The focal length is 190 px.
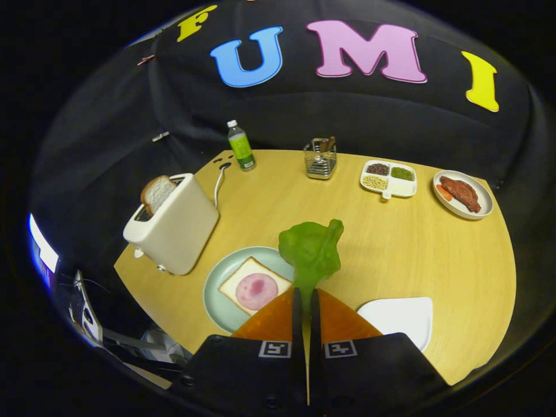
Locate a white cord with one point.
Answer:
[218, 183]

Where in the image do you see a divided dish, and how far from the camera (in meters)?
(390, 179), 0.436 meters

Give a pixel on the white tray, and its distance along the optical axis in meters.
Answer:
(399,318), 0.197 meters

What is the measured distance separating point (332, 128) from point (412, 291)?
619 millimetres

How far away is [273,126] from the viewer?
0.706 metres

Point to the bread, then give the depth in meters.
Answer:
(233, 286), 0.314 meters

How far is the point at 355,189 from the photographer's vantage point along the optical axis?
1.536ft

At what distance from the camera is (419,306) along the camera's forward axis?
0.197 meters

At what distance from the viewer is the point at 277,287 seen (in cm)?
29.8

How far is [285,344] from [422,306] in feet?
0.921

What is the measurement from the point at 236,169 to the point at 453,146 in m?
0.823

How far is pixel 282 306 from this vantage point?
0.363ft

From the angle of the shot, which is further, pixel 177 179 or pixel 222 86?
pixel 222 86

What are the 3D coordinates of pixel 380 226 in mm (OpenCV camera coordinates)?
(215, 42, 358)

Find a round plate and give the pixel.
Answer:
(479, 189)

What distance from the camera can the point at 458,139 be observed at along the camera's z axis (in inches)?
14.85

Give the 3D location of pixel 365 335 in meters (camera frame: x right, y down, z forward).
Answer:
(0.040, 0.072, 0.065)

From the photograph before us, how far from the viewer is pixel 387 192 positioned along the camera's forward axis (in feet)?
1.321

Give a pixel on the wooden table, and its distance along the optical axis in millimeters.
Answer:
(431, 255), 265 millimeters

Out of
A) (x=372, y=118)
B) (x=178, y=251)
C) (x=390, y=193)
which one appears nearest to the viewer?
(x=178, y=251)

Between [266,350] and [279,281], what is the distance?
0.261 meters

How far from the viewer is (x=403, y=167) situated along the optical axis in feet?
1.517

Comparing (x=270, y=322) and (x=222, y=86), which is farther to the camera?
(x=222, y=86)
